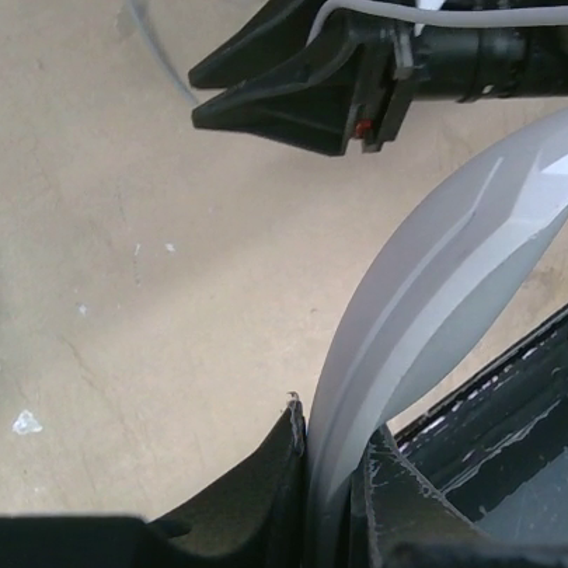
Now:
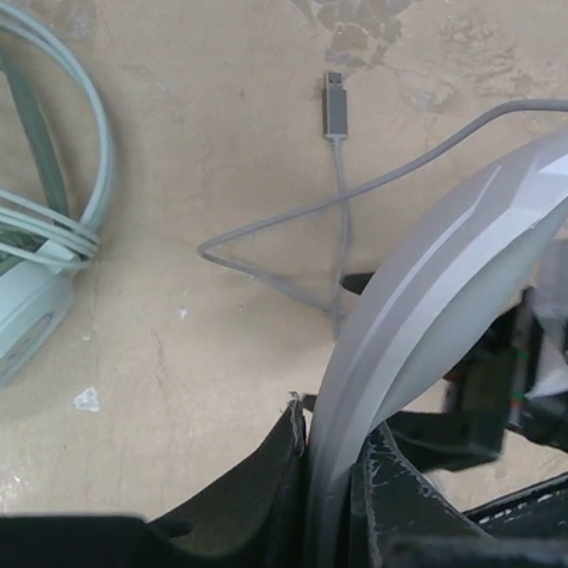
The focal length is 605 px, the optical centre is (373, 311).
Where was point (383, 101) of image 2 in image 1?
[200, 11]
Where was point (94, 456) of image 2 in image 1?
[57, 470]
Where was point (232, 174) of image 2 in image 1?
[69, 154]
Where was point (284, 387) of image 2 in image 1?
[215, 344]
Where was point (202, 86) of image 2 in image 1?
out of view
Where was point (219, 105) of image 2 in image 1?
[22, 86]
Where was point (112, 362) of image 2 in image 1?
[34, 381]
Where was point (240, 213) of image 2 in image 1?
[96, 191]
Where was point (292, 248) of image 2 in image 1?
[166, 205]
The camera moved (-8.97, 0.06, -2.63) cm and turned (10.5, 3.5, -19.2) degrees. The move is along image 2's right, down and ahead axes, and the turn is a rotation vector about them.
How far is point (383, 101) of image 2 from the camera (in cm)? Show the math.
Match in image 1: (200, 11)
Lens distortion: small
Corrected for the turn = (200, 11) rotated by (-10.5, -3.5, 19.2) degrees = (259, 92)
Shift in x = 259 − 383 = -124 px
Pixels from centre = 259 − 373 = -114 px
Depth = (focal length × move right − pixels from centre × move ahead) ÷ shift = (605 × (-8.97) − (-114) × (-2.63)) ÷ (-124) = (-5426.85 − 299.82) ÷ (-124) = -5726.67 ÷ (-124) = 46.2 cm
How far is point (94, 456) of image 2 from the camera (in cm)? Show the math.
Match in image 1: (57, 470)
Lens distortion: small
Corrected for the turn = (57, 470) rotated by (-10.5, -3.5, 19.2) degrees = (-67, 469)
Shift in x = -67 − 94 = -161 px
Pixels from centre = -67 − 373 = -440 px
Depth = (focal length × move right − pixels from centre × move ahead) ÷ shift = (605 × (-8.97) − (-440) × (-2.63)) ÷ (-161) = (-5426.85 − 1157.2) ÷ (-161) = -6584.05 ÷ (-161) = 40.9 cm
